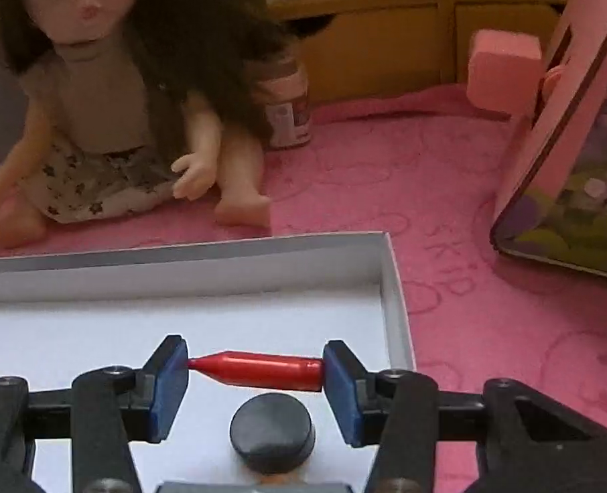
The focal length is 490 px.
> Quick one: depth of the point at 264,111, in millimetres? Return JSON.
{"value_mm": 311}
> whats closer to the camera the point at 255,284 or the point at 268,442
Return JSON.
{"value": "point at 268,442"}
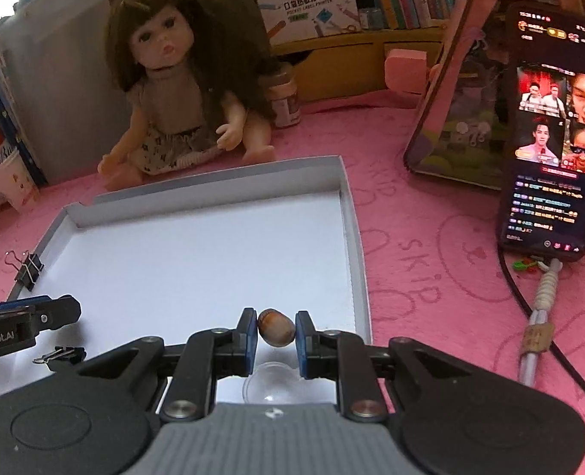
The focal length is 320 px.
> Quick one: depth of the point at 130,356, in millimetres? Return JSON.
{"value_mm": 76}
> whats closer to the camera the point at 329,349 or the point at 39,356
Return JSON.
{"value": "point at 329,349"}
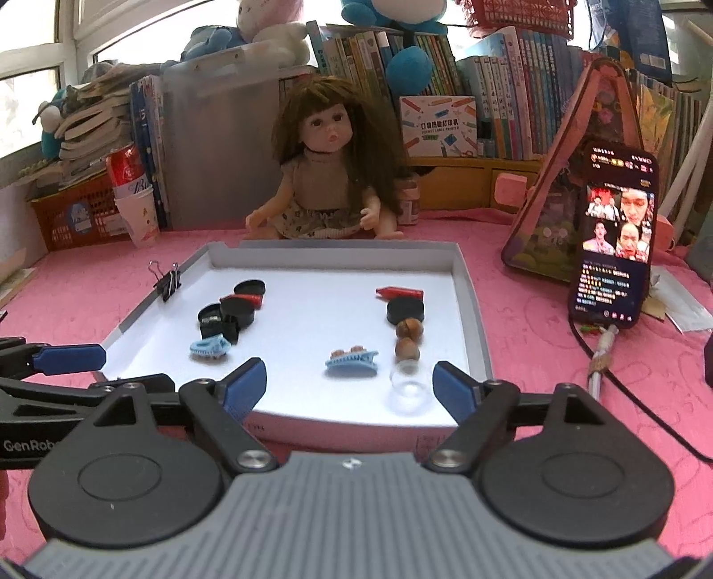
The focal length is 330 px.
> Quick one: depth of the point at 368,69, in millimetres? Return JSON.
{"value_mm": 464}
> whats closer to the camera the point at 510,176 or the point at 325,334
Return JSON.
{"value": "point at 325,334"}
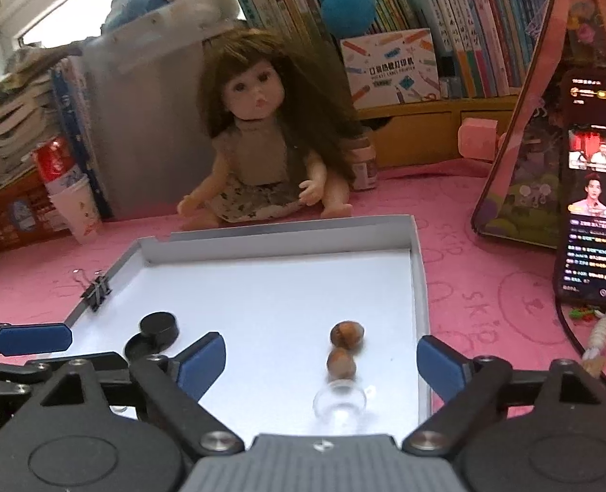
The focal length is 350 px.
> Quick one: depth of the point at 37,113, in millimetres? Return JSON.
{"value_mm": 457}
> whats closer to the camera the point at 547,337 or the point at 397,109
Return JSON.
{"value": "point at 547,337"}
